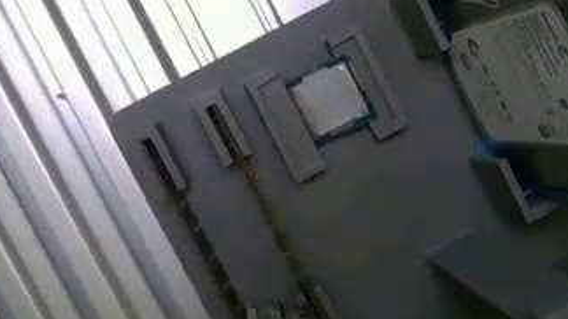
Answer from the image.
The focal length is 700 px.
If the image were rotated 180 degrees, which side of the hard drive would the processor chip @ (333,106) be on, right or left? right
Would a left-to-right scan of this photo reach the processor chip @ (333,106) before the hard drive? yes
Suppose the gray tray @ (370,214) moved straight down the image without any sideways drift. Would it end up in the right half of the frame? yes
